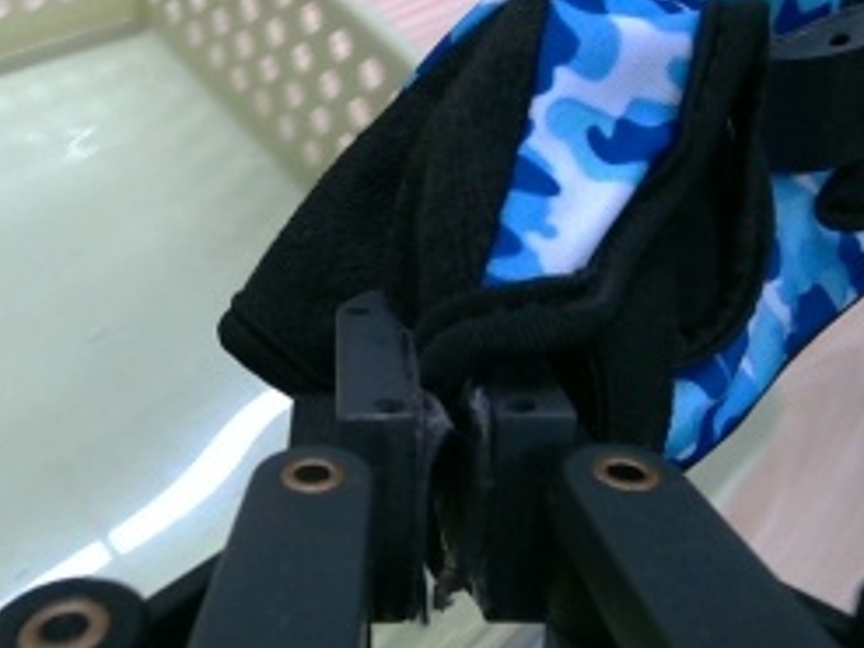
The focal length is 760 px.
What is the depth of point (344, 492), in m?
0.066
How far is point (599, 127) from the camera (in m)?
0.094
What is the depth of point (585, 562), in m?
0.063
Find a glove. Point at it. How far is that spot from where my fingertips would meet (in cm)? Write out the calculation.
Where the fingertips would meet: at (425, 348), depth ~ 11.4 cm
Glove: at (568, 218), depth ~ 9.2 cm
Ahead = object depth - fingertip depth = 9.2 - 11.4 = -2.2 cm
Right of the fingertips ~ 1.6 cm
Down from the fingertips ~ -1.7 cm
Total distance = sqrt(ahead**2 + right**2 + down**2) = sqrt((-2.2)**2 + 1.6**2 + (-1.7)**2) = 3.2 cm
